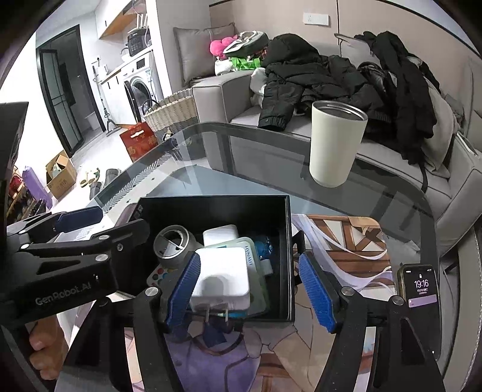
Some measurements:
[INFO] farthest of the black open box at (211, 208) and pixel (290, 117): pixel (290, 117)
[INFO] the white charger at (223, 277) camera depth (centimeters): 12.6
[INFO] d(the grey round lid at (173, 245), the cream tumbler at (335, 145)) (centimeters): 24.6
[INFO] closer to camera (the HYNAUT pack at (251, 260) vs the grey round lid at (173, 245)): HYNAUT pack
[INFO] additional distance pixel (209, 122) beyond the cream tumbler at (335, 145) (centimeters): 29.8
[INFO] depth to pixel (378, 279) (centimeters): 17.6
[INFO] distance to pixel (379, 146) minus distance to pixel (237, 250) (centimeters): 37.3
